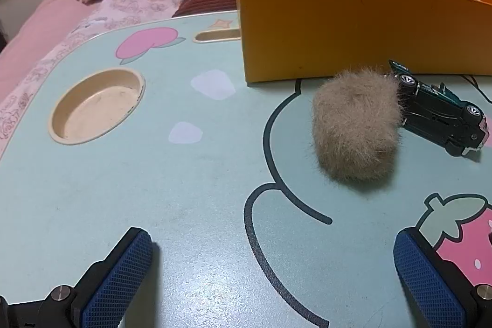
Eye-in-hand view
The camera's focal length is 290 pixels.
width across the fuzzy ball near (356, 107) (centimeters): 3.9
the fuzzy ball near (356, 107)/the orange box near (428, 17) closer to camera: fuzzy ball
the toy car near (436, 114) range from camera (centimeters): 13.5
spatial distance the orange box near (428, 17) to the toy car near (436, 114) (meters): 0.062
